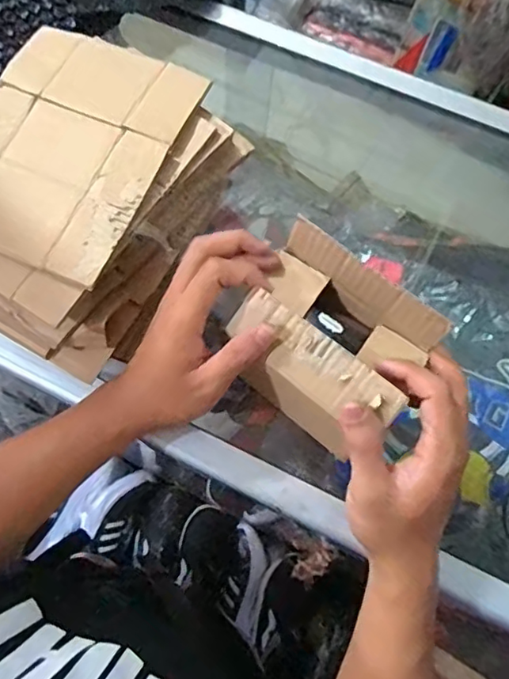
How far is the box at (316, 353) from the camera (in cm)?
39.6
